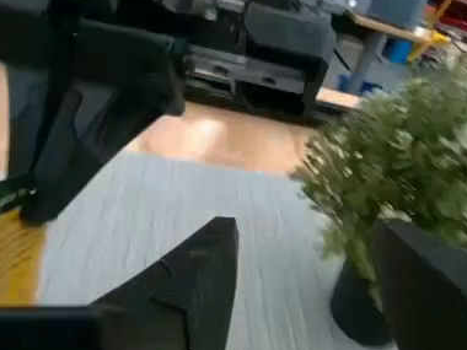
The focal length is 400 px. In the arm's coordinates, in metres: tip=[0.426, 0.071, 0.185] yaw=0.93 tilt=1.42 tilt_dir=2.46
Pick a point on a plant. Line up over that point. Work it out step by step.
Plant: at (460, 162)
Where the gripper would land: below the picture
Gap right in the picture ≈ 0.095 m
Gap up in the picture ≈ 0.091 m
Picture right, in the arm's axes = (cos(yaw), sin(yaw)) = (cos(0.93), sin(0.93)) = (0.598, 0.802)
Picture up, in the arm's axes = (-sin(yaw), cos(yaw)) = (-0.802, 0.598)
Move = gap right · picture right + gap up · picture up = 0.095 · (0.598, 0.802) + 0.091 · (-0.802, 0.598) = (-0.016, 0.131) m
Goal = tip + move = (0.426, 0.071) + (-0.016, 0.131) = (0.410, 0.202) m
Length of the move = √((-0.016)² + 0.131²) = 0.132 m
Lined up before moving (within 0.02 m)? 0.132 ≥ 0.02, so no
